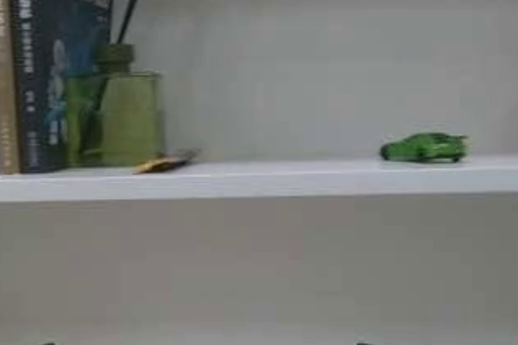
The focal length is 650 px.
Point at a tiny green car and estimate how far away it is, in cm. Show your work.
Position in the image: (430, 146)
Endpoints: (381, 147), (466, 147)
Size in the image = 466 − 381 = 85 px
Real size ≈ 7.4 cm
Depth = focal length × real size / size in the image = 650 × 7.4 / 85 = 56.6 cm
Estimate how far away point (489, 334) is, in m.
0.714
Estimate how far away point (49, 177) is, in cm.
52.4
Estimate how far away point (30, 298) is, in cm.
77.8
